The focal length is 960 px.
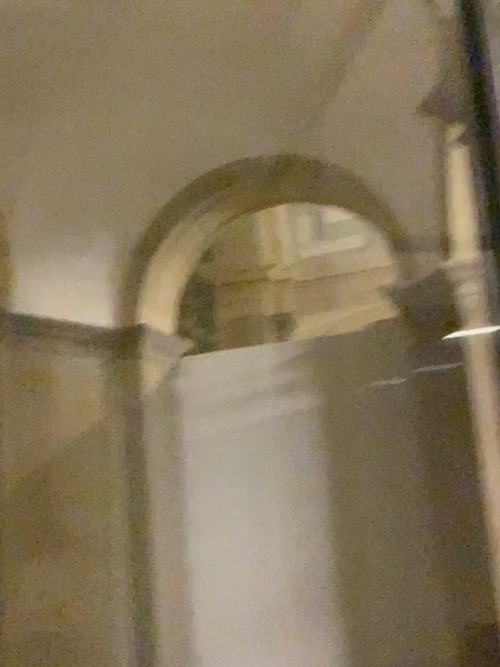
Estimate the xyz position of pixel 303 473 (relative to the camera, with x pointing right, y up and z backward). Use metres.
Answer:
(0.10, -0.26, -1.80)

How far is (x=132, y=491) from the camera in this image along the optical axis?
5.73 feet

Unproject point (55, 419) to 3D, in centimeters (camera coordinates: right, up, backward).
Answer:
(-36, -16, -175)

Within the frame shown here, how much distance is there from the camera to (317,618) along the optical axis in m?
1.75

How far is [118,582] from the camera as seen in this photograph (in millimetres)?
1715

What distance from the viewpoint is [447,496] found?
71.2 inches

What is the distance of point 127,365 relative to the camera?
1.77 metres

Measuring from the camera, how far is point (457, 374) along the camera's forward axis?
1863mm

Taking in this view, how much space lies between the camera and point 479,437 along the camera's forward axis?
1.83 meters

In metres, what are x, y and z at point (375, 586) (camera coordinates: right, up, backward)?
(0.23, -0.46, -1.76)

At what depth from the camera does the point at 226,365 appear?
1820mm

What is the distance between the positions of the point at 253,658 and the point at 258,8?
3769mm

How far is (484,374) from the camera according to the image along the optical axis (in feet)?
6.19
